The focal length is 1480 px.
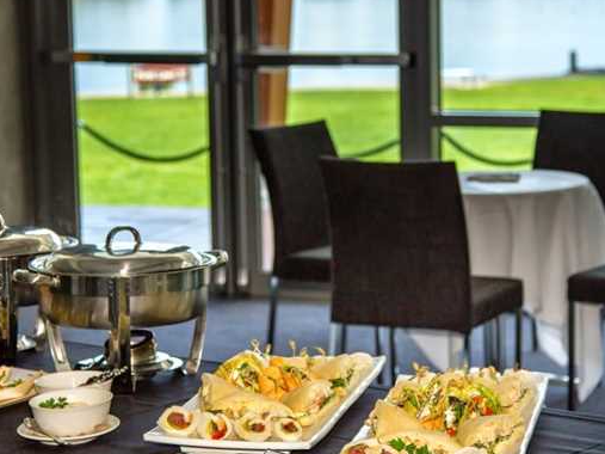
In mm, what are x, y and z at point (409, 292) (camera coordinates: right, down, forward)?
(325, 197, 4476)

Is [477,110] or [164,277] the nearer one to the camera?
[164,277]

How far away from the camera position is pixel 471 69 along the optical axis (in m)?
6.31

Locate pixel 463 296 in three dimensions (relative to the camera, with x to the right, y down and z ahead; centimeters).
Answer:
(48, 21, 441)

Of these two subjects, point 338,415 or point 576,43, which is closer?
point 338,415

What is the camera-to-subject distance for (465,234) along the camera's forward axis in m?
4.36

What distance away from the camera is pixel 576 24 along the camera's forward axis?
6202 mm

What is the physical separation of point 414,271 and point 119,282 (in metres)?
1.99

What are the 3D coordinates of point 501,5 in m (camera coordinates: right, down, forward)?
(0.85, -0.94, 6.28)

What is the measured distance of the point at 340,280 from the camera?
4.58 metres

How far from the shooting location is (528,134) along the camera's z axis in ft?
20.3

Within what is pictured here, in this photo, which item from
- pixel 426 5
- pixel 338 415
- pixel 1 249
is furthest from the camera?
pixel 426 5

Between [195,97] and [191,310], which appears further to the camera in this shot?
[195,97]

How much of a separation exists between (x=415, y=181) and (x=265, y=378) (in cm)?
198

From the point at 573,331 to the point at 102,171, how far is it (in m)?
3.05

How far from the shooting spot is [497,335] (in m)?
4.88

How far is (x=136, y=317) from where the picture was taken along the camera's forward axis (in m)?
2.63

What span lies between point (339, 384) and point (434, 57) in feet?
13.0

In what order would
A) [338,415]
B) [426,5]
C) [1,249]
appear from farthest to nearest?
1. [426,5]
2. [1,249]
3. [338,415]

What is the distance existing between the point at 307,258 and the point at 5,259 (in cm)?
236

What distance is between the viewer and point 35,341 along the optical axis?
9.98ft

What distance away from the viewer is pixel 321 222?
17.7 feet

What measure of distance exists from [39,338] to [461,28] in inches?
144
